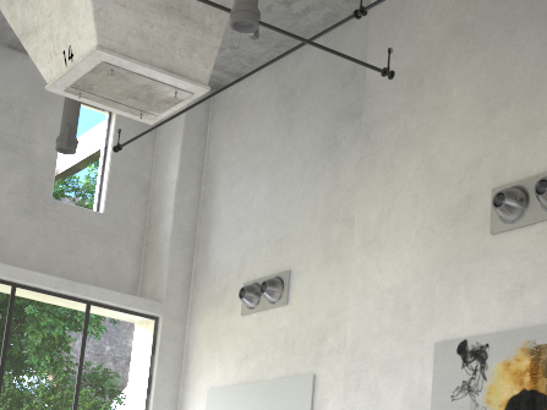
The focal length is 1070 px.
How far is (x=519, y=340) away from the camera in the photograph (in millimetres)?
9837

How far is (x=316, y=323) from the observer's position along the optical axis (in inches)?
516

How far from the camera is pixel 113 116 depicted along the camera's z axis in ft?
54.8

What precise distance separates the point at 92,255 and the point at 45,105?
2.33m

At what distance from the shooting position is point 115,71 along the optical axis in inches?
391

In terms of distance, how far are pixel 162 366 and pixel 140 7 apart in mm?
6660

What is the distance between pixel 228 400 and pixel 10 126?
514cm

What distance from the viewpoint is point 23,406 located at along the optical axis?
32.4 metres

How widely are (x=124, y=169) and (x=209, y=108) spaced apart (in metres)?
1.62

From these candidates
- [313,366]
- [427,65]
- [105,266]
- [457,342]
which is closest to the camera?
[457,342]

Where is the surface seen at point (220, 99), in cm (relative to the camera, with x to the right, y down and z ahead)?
(-81, -159, 1658)

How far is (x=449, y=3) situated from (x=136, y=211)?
6354mm

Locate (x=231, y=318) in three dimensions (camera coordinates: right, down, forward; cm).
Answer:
(-57, 156, 1469)

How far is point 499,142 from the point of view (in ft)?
35.4

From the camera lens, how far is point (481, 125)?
36.3 feet

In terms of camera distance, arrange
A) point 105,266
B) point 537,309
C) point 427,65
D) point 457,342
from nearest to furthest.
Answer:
point 537,309 < point 457,342 < point 427,65 < point 105,266

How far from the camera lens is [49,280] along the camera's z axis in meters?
14.5

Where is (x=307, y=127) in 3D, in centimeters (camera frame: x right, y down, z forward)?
(43, -99, 1441)

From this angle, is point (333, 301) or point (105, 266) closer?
point (333, 301)

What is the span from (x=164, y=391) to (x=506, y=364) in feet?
21.3

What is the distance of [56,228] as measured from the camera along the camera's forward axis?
15.6 metres

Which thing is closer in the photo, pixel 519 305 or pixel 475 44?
pixel 519 305

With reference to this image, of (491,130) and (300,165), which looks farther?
(300,165)
